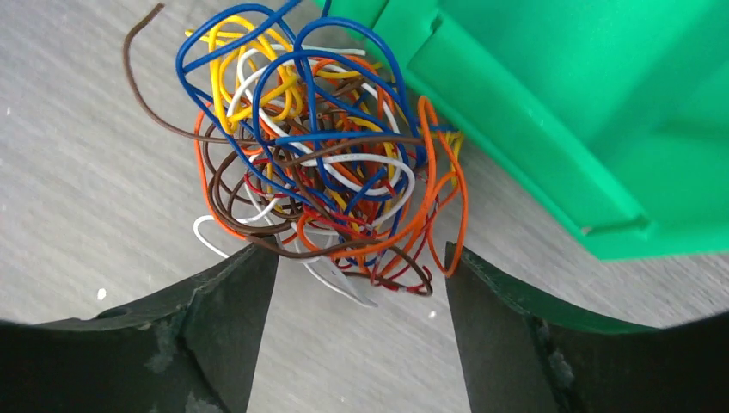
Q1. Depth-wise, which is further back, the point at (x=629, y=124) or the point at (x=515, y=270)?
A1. The point at (x=515, y=270).

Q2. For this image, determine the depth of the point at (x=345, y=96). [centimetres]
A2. 13.5 centimeters.

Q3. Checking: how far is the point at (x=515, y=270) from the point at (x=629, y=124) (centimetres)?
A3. 8.0 centimeters.

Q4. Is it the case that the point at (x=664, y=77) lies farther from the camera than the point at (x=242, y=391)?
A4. Yes.

